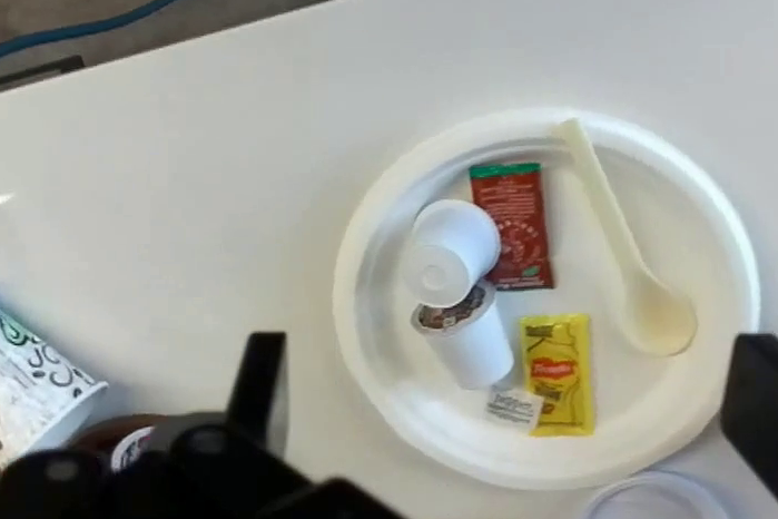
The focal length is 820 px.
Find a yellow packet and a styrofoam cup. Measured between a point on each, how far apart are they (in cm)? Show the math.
Yellow packet: pixel (551, 333), depth: about 46.1 cm
Styrofoam cup: pixel (452, 250), depth: about 40.4 cm
Offset in the image plane: about 7.8 cm
Depth offset = 46.1 - 40.4 = 5.7 cm
Distance = sqrt(offset in the image plane^2 + depth offset^2) = sqrt(7.8^2 + 5.7^2) = 9.7 cm
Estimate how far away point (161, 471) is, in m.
0.113
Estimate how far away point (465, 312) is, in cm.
43.3
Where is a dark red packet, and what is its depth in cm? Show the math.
Pixel: (506, 185)
Edge pixels: (504, 165), (518, 290)
Apparent size = sqrt((518 - 504)^2 + (290 - 165)^2) = 126 px
True size: about 7.0 cm
Distance from the camera = focal length * true size / apparent size = 820 * 7.0 / 126 = 45.6 cm
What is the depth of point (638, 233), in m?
0.439
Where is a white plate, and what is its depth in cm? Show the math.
Pixel: (655, 391)
Edge pixels: (459, 471), (625, 121)
Apparent size = sqrt((625 - 459)^2 + (471 - 121)^2) = 387 px
True size: about 22.1 cm
Distance from the camera = focal length * true size / apparent size = 820 * 22.1 / 387 = 46.8 cm
